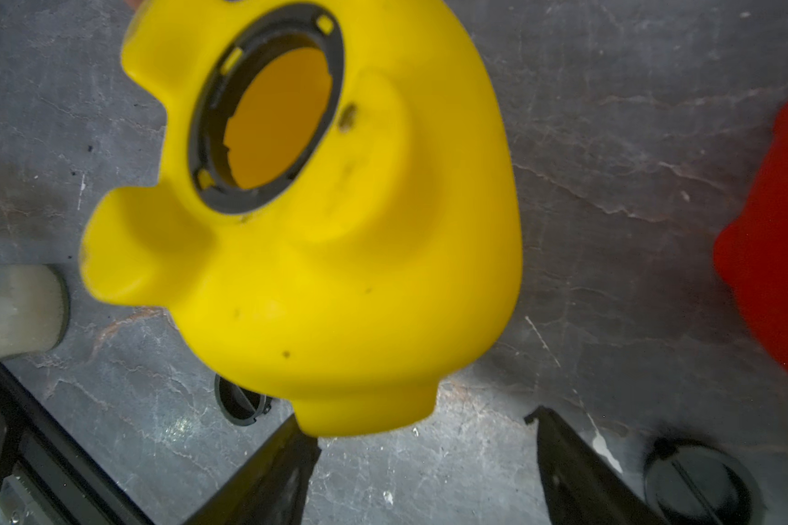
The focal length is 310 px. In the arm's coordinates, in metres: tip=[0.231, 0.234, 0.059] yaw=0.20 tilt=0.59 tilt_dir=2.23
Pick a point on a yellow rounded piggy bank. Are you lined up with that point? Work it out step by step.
Yellow rounded piggy bank: pixel (349, 262)
Spot straight below the gripper: (455, 372)
Gap right in the image ≈ 0.002 m
Gap up in the image ≈ 0.046 m
Image right, in the arm's axes = (cos(yaw), sin(yaw)) = (cos(0.20), sin(0.20)) = (0.980, 0.199)
Image up, in the arm's axes = (-sin(yaw), cos(yaw)) = (-0.199, 0.980)
Move = gap right × image right + gap up × image up = 0.002 × (0.980, 0.199) + 0.046 × (-0.199, 0.980) = (-0.007, 0.045) m
Target = tip + move = (0.231, 0.234) + (-0.007, 0.045) = (0.224, 0.279) m
Distance to move = √((-0.007)² + 0.045²) = 0.046 m
Lined up (within 0.02 m)? 0.046 ≥ 0.02, so no
